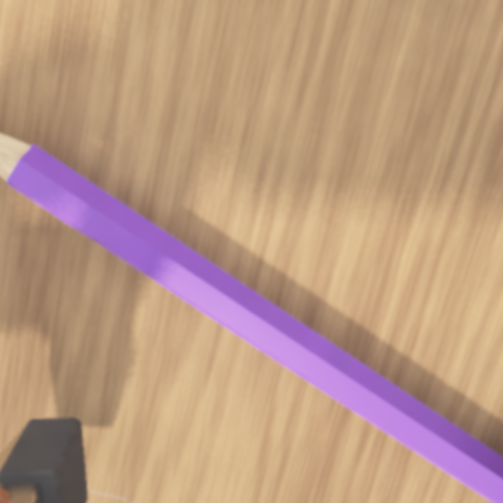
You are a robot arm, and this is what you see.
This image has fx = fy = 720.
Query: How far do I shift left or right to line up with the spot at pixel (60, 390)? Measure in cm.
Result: 4 cm left
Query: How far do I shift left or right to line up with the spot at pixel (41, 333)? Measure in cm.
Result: 4 cm left
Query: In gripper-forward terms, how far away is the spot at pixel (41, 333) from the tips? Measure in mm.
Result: 8 mm
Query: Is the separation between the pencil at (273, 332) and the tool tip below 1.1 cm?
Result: no
